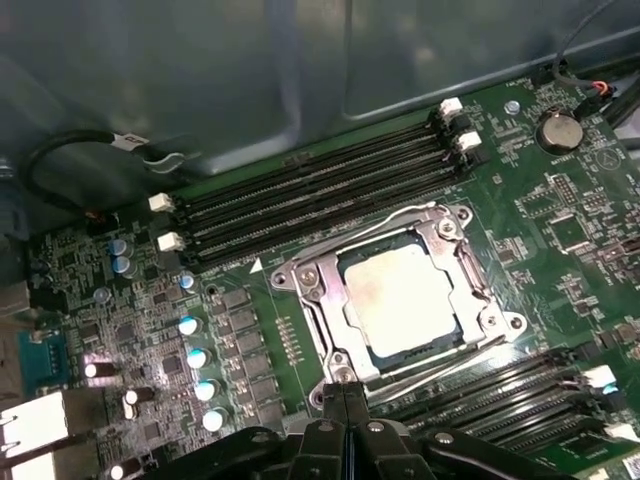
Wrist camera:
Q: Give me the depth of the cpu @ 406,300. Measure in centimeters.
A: 17.5 centimeters.
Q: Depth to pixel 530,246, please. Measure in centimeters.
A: 19.0 centimeters.
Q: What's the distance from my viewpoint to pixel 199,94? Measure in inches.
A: 6.1 inches.
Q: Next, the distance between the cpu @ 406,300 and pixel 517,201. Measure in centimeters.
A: 7.9 centimeters.
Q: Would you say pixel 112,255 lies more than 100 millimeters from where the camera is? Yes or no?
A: Yes.
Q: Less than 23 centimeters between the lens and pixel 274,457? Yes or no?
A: Yes.
